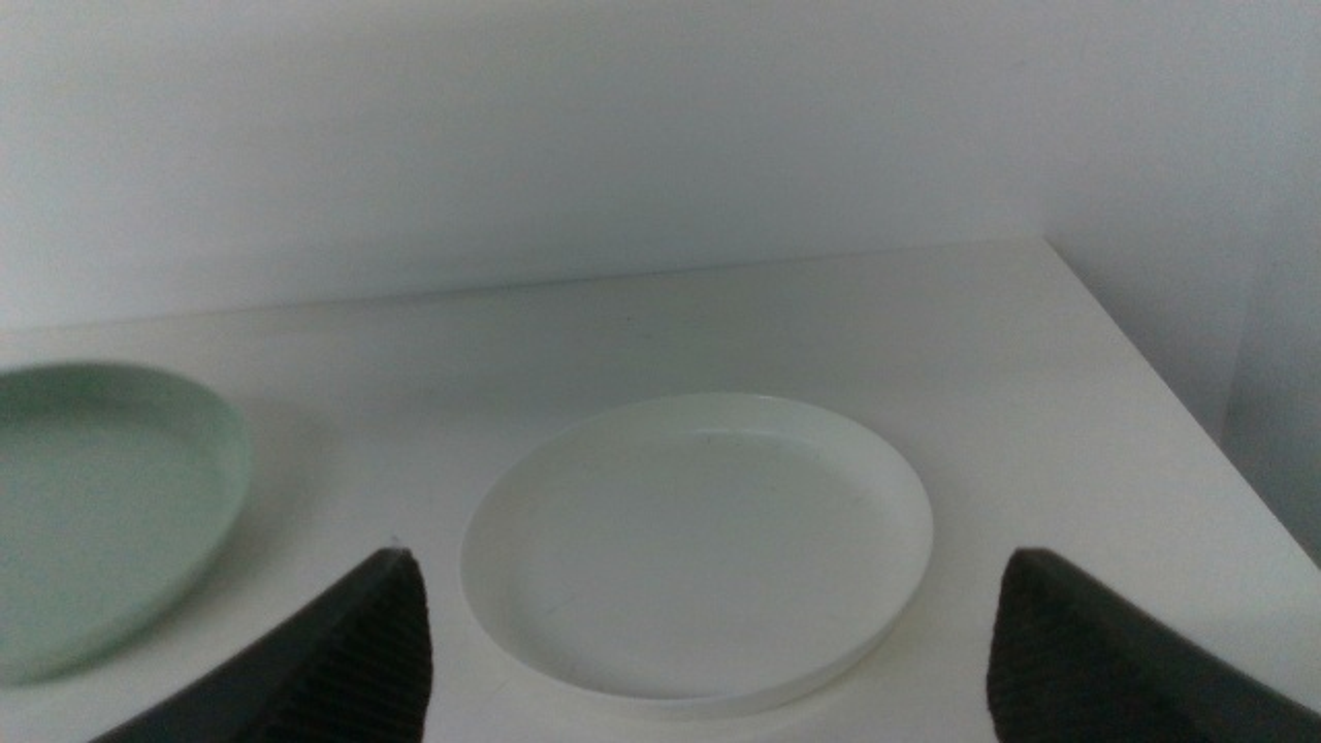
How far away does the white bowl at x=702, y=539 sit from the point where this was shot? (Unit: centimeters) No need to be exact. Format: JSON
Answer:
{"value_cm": 38}
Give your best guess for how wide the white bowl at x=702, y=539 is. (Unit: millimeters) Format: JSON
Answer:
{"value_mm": 177}
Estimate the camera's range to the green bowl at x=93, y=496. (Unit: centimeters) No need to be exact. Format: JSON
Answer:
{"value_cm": 46}
